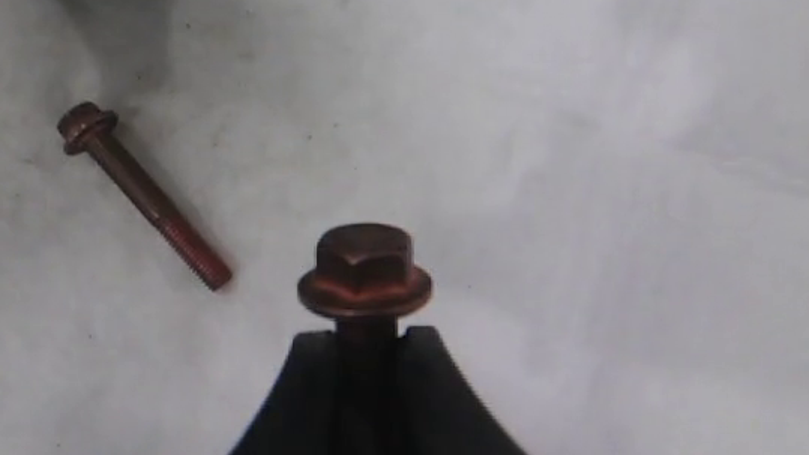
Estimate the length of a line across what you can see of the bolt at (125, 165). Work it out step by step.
Real size ≈ 6.0 cm
Edge pixels: (69, 112), (209, 245)
Apparent size = √((209 − 69)² + (245 − 112)²) = 193 px
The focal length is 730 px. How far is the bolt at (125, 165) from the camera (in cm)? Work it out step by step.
Distance = focal length × real size / apparent size = 730 × 6.0 / 193 = 22.7 cm
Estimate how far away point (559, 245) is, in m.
0.225
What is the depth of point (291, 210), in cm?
23.1
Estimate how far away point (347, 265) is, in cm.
9.7
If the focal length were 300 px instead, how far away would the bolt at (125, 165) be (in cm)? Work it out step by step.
Distance = focal length × real size / apparent size = 300 × 6.0 / 193 = 9.3 cm
